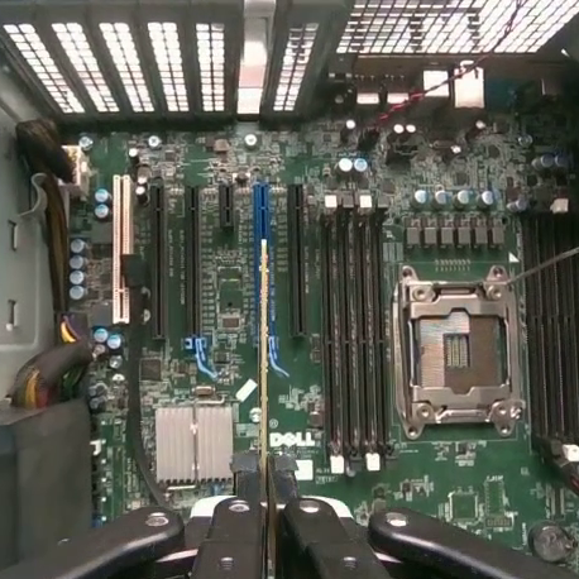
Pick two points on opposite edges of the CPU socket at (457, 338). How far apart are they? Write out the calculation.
True span ≈ 8.3 cm
Edges: (456, 282), (459, 422)
Apparent span = √((459 − 456)² + (422 − 282)²) = 140 px
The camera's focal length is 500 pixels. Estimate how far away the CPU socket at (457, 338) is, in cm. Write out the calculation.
Depth = focal length × true span / apparent span = 500 × 8.3 / 140 = 29.6 cm
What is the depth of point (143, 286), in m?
0.291
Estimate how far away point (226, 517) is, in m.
0.105
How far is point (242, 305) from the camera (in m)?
0.298
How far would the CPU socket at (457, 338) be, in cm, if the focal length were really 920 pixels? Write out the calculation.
Depth = focal length × true span / apparent span = 920 × 8.3 / 140 = 54.5 cm
